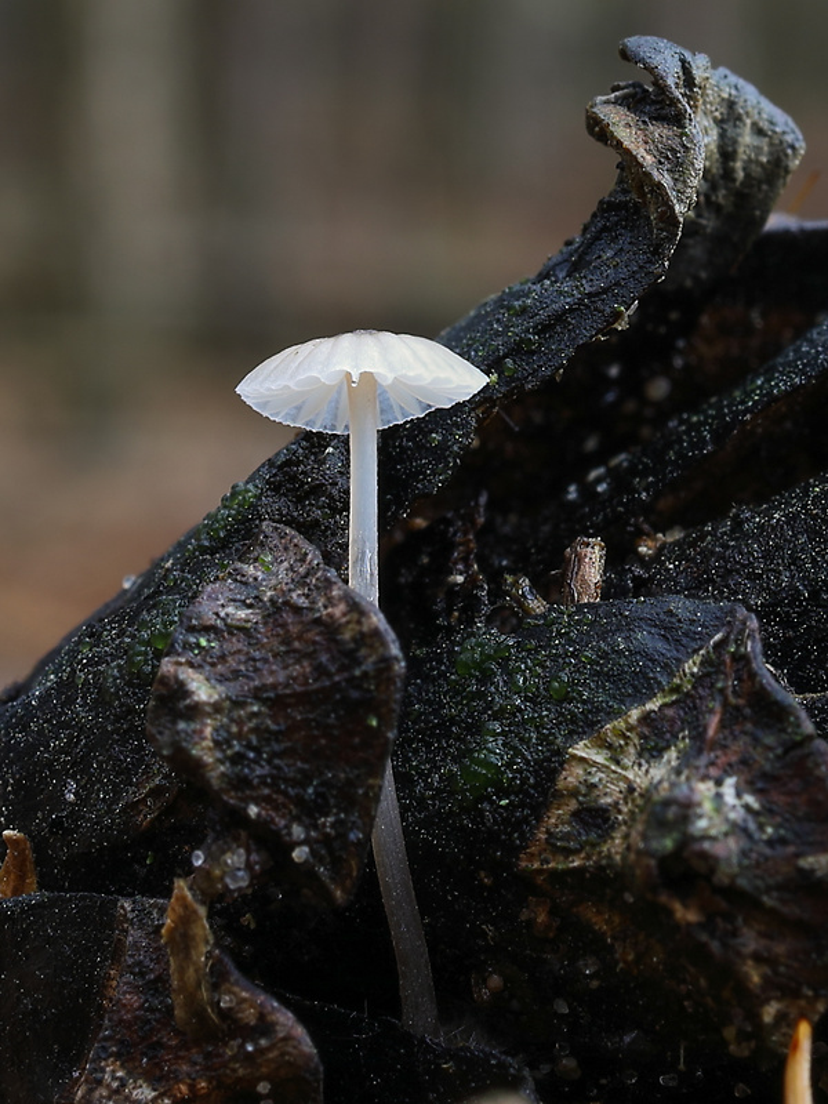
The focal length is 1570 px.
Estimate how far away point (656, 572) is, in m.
0.050
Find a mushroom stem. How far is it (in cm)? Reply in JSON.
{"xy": [387, 809], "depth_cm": 4.4}
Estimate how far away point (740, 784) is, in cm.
3.8
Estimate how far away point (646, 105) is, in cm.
4.9
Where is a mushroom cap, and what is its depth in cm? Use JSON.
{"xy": [341, 366], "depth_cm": 4.3}
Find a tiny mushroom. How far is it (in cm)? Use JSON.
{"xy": [369, 407], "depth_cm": 4.6}
